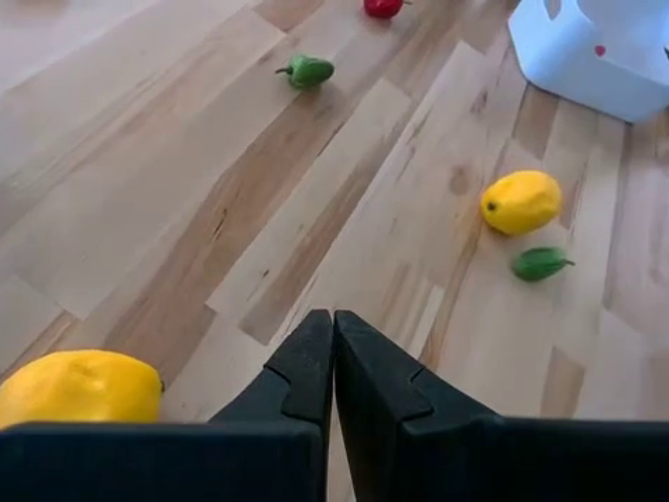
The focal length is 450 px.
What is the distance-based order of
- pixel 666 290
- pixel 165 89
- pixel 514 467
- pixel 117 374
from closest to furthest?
pixel 514 467 → pixel 117 374 → pixel 165 89 → pixel 666 290

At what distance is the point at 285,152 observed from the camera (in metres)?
0.331

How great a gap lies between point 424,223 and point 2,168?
0.933 ft

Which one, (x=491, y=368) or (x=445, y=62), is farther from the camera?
(x=445, y=62)

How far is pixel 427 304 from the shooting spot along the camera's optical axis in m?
0.322

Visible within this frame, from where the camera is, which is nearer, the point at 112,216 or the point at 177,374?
the point at 177,374

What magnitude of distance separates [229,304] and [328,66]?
21.5cm

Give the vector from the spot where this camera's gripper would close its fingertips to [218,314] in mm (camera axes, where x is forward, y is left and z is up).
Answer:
(146, 67, -17)

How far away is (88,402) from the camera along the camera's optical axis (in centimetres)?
17.0

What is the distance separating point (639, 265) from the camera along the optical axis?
0.446 metres

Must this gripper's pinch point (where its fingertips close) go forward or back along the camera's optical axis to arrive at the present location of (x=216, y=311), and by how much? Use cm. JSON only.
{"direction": "forward", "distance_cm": 14.6}

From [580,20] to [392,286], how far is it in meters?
0.344

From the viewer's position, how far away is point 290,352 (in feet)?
0.260

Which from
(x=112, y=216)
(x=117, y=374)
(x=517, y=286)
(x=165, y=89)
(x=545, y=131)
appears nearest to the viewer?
(x=117, y=374)

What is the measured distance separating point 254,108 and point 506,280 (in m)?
0.236

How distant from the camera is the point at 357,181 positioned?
0.348m

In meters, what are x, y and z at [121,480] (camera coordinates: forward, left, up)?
(0.033, 0.016, -0.018)

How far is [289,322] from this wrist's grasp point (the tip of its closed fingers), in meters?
0.166

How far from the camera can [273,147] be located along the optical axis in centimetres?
32.9

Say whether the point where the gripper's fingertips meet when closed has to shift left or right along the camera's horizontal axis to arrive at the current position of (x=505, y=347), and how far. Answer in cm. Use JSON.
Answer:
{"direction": "right", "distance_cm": 12.1}

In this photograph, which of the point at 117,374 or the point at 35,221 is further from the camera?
the point at 35,221

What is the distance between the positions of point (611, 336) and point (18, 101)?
1.526ft

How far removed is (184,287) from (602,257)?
37.2 cm

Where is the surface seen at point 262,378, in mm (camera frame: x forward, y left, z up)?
(69, 11, -20)

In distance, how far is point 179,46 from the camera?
336 mm

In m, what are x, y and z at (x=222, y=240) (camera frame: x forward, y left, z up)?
(0.277, 0.070, 0.007)

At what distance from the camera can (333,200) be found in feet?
1.082
